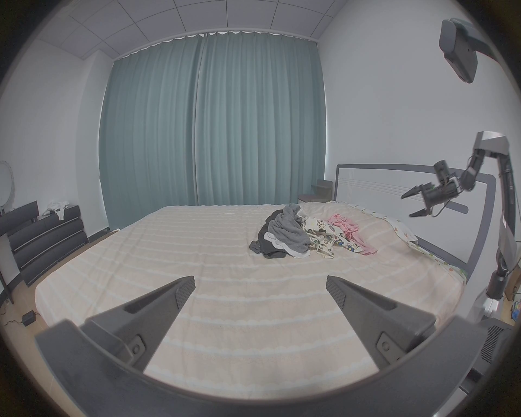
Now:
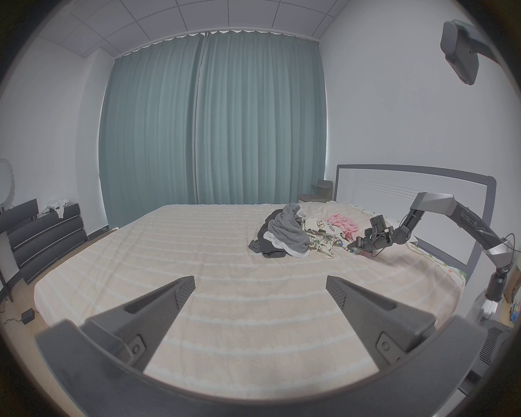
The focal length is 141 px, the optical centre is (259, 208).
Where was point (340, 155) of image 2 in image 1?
[340, 155]
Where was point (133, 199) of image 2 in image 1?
[133, 200]
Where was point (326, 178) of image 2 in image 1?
[325, 178]
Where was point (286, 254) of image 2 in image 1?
[286, 254]
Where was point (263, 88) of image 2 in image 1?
[263, 89]
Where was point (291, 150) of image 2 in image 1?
[290, 150]
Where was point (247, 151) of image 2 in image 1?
[246, 152]
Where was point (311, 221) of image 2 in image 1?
[311, 221]
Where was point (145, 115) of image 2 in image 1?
[144, 117]
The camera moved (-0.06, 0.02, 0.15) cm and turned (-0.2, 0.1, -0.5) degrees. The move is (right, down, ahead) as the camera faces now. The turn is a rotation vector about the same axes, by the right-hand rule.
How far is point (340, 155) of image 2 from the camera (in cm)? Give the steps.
Match in image 1: (340, 155)
Lens distortion: too large to triangulate
Estimated depth: about 141.7 cm
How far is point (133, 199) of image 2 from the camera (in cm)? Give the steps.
Match in image 1: (133, 200)
Lens distortion: too large to triangulate
Estimated depth: about 153.7 cm
